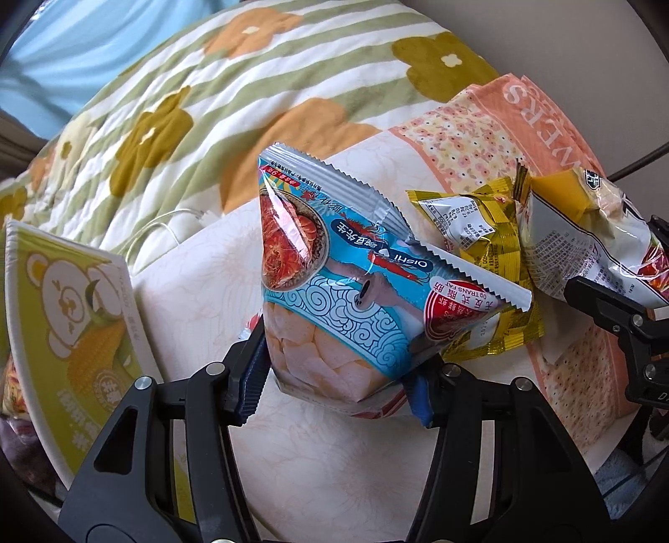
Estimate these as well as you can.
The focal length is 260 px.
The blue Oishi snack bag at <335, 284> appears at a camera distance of 8 cm.
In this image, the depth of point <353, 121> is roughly 43 cm.
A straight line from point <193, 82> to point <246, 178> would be 38 cm long.
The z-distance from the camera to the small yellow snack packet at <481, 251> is 13 cm.
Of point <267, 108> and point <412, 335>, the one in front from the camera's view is point <412, 335>.
